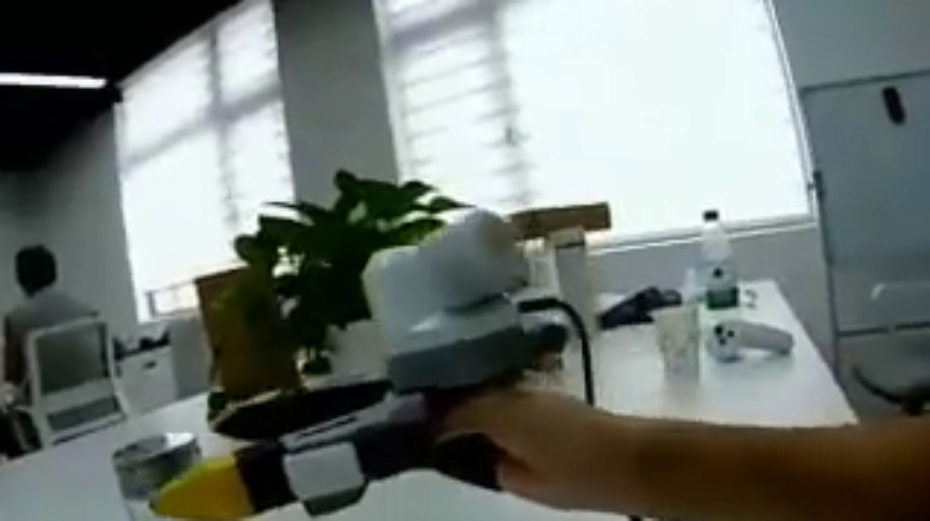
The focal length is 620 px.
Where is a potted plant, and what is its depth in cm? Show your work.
Location: (311, 250)
Endpoints: (292, 340), (368, 179)
Span in the image = sqrt((368 - 292)^2 + (340 - 179)^2) = 178 px
Actual span: about 28.6 cm
Distance from the camera = focal length * actual span / span in the image = 620 * 28.6 / 178 = 99.6 cm
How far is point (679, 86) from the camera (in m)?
2.094
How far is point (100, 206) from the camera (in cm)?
401.1
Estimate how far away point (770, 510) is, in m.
0.256
